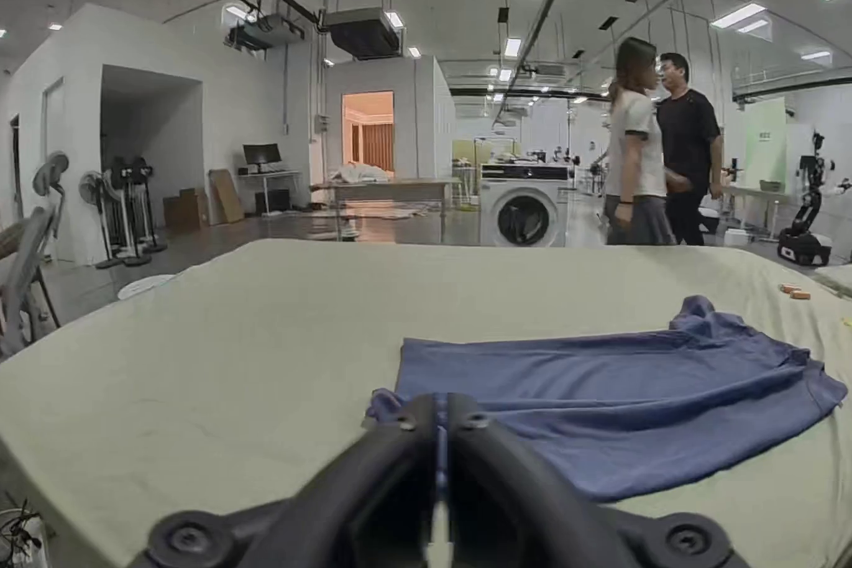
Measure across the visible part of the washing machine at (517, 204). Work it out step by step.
Actual size ≈ 59.9 cm
Edge pixels: (480, 204), (568, 205)
Size in the image = √((568 − 480)² + (205 − 204)²) = 88 px
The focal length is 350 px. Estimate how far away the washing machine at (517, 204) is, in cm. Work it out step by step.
Depth = focal length × actual size / size in the image = 350 × 59.9 / 88 = 238.2 cm
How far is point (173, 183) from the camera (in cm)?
475.8
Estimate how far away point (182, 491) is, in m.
0.226
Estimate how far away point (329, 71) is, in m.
6.880
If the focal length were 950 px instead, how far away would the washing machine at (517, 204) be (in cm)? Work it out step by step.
Depth = focal length × actual size / size in the image = 950 × 59.9 / 88 = 646.6 cm
